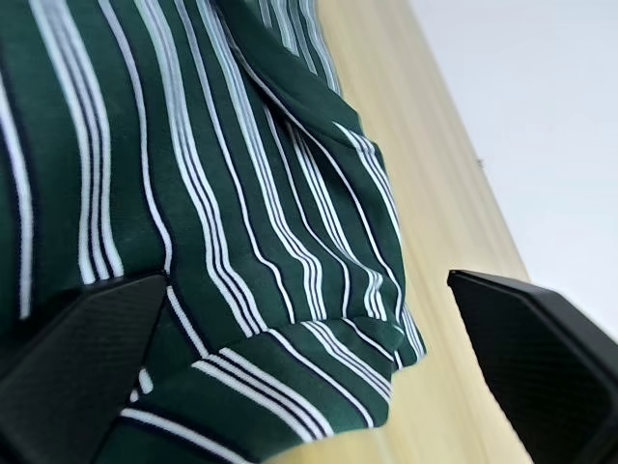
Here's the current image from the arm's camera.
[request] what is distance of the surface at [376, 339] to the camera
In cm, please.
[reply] Somewhere near 13.3 cm.
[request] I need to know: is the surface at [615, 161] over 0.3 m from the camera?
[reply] yes
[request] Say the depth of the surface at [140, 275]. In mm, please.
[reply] Somewhere near 85 mm.
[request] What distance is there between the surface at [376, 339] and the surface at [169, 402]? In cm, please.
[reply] approx 8.6 cm
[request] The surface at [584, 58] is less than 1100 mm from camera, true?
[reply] yes
